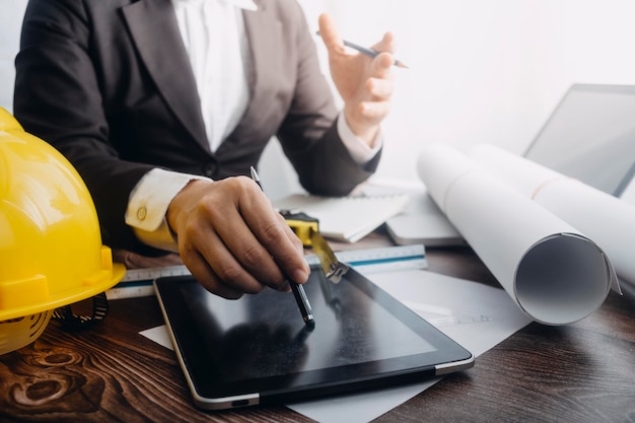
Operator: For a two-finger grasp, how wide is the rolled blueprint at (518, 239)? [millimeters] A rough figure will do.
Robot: 68 millimeters
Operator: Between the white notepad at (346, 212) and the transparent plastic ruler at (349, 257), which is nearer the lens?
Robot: The transparent plastic ruler
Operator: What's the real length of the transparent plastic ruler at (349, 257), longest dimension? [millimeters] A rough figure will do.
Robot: 305 millimeters
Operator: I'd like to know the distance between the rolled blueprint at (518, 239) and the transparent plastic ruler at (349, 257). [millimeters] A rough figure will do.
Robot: 181 millimeters
